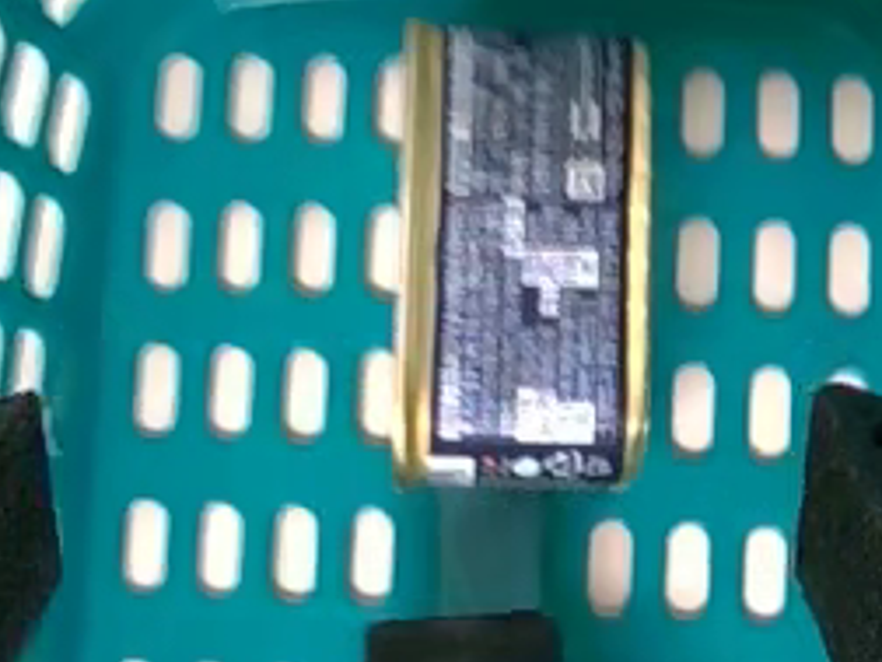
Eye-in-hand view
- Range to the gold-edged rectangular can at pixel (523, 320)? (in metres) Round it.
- Roughly 0.27 m
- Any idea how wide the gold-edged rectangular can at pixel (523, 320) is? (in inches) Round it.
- Roughly 2 in
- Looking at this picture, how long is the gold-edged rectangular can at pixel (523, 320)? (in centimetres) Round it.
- Roughly 9 cm
